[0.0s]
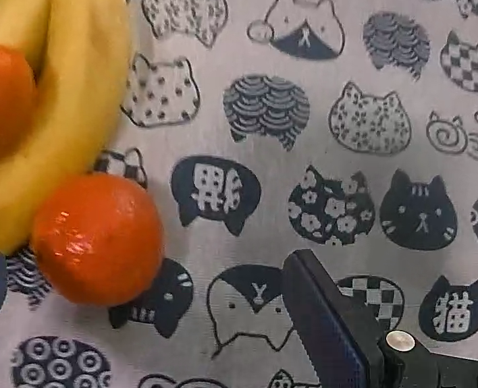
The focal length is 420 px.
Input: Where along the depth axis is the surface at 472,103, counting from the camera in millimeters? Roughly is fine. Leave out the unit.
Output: 201
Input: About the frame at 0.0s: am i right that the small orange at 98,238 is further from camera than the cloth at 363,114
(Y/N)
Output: N
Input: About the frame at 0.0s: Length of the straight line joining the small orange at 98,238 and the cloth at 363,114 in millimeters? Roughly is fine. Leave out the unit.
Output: 136
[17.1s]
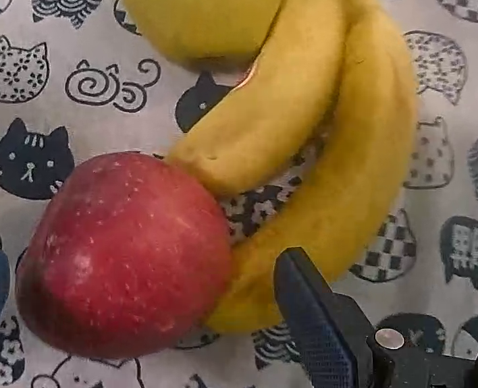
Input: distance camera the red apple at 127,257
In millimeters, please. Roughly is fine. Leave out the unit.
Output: 111
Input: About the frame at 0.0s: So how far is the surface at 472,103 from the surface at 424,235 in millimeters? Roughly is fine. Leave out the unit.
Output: 80
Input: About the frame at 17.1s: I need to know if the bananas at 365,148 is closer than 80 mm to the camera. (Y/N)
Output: N
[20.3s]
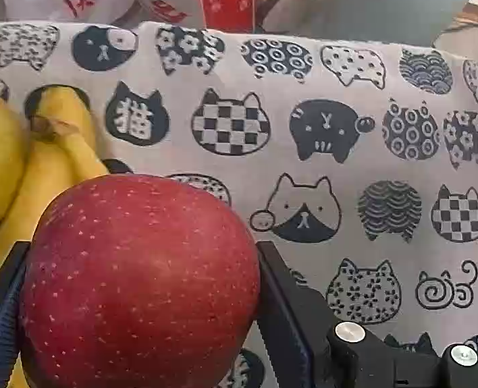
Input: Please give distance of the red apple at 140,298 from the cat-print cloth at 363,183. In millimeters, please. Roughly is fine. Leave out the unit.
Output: 174
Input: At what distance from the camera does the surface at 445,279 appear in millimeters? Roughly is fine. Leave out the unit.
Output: 218
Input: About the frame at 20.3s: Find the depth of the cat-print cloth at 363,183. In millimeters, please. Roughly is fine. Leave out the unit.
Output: 229
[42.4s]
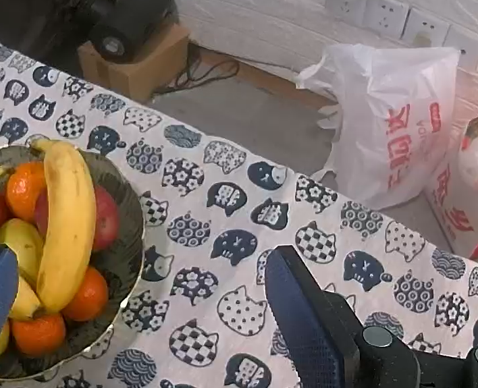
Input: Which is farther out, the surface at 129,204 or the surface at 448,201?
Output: surface at 448,201
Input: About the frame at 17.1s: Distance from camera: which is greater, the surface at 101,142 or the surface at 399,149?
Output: surface at 101,142
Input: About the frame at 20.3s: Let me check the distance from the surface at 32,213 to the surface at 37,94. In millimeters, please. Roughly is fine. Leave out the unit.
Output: 81
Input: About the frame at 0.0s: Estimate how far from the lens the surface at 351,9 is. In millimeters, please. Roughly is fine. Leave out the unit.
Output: 199
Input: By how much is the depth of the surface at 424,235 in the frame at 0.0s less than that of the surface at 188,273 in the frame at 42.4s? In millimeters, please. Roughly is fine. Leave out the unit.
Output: 177
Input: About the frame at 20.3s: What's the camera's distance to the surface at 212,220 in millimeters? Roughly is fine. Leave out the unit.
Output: 99
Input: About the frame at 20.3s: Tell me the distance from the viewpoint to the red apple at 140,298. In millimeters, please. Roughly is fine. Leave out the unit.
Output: 82
